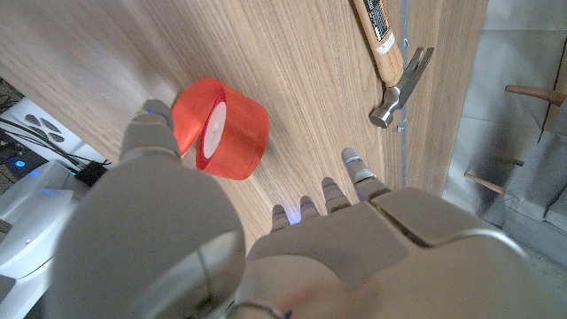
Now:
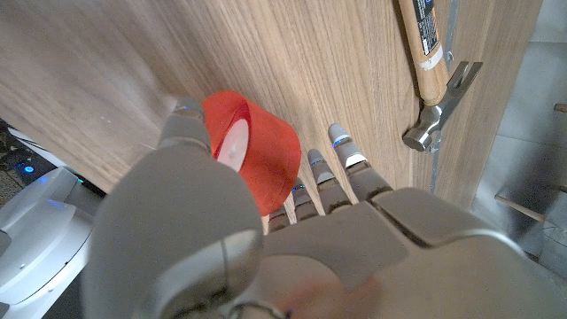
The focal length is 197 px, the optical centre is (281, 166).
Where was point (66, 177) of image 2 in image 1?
[59, 170]
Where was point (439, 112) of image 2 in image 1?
[398, 93]
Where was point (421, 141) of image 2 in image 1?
[383, 119]
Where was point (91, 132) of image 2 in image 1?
[93, 106]
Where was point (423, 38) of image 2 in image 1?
[375, 26]
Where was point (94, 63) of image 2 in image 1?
[94, 48]
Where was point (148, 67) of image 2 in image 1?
[138, 52]
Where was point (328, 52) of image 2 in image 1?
[293, 39]
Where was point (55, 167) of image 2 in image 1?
[46, 161]
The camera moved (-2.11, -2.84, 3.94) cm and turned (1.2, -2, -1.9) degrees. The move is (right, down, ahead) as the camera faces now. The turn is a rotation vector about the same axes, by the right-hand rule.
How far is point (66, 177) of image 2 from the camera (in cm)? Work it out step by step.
In image 1: (59, 170)
Lens distortion: small
Without the rotation = (59, 170) rotated by (-1.2, 2, 1.9) degrees = (74, 167)
Shift in y = 167 - 177 = -10 px
Pixels from centre = 167 - 166 = 1 px
Depth = (focal length × move down - pixels from centre × move ahead) / shift = (197 × (-2.84) - 1 × 3.94) / (-10) = (-559.48 - 3.94) / (-10) = -563.42 / (-10) = 56.3 cm
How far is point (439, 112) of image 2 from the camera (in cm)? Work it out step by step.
In image 1: (398, 93)
Lens distortion: small, but non-square pixels can throw off triangulation
Depth by eye ≈ 30.1 cm
